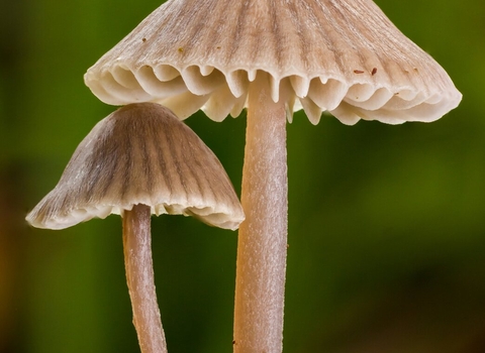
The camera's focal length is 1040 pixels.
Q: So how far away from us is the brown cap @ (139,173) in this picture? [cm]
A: Around 7.0 cm.
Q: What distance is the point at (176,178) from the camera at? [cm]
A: It's about 7.0 cm away.
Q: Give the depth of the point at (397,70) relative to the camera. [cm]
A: Roughly 6.9 cm.
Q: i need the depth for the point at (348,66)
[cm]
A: Close to 6.7 cm.
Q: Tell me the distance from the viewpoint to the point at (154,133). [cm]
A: Roughly 7.3 cm from the viewpoint.
